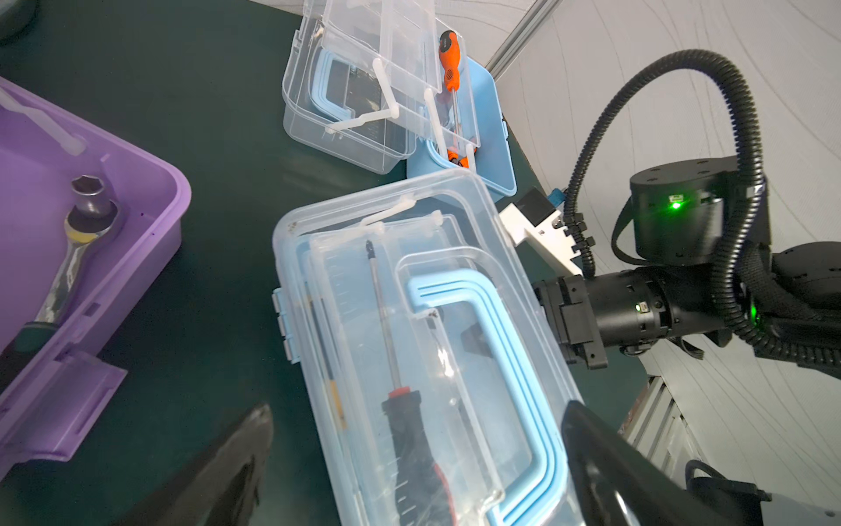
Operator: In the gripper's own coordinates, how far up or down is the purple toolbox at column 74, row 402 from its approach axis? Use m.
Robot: 0.063 metres down.
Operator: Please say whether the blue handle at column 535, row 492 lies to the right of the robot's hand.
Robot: Yes.
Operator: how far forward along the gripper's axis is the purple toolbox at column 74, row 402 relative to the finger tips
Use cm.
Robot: 5.7 centimetres.
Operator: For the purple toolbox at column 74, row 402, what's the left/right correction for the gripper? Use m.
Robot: 0.205 metres left.
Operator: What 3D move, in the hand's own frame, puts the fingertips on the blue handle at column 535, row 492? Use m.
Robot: 0.064 metres right, 0.091 metres down, 0.027 metres forward.
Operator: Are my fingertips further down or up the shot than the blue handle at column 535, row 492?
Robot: Up.
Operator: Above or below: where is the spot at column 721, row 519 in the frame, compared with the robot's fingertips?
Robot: Below.
